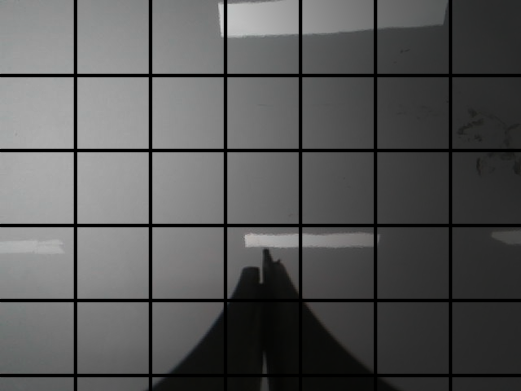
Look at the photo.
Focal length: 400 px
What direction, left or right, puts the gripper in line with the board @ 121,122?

left

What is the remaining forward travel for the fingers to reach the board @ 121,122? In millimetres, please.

255 millimetres

